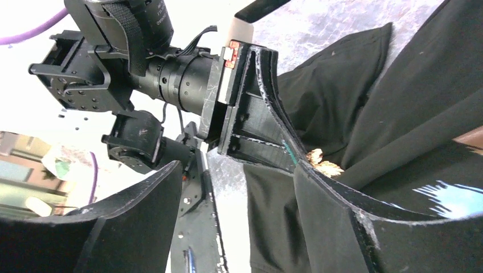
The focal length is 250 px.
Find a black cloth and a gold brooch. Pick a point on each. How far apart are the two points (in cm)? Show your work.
Black cloth: pixel (383, 133), depth: about 21.8 cm
Gold brooch: pixel (329, 169), depth: about 21.1 cm
Difference in the image plane: about 5.9 cm
Depth difference = 21.8 - 21.1 = 0.7 cm
Distance = sqrt(difference in the image plane^2 + depth difference^2) = sqrt(5.9^2 + 0.7^2) = 5.9 cm
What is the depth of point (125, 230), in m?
0.074
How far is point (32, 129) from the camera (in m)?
0.337
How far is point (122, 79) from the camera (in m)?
0.245
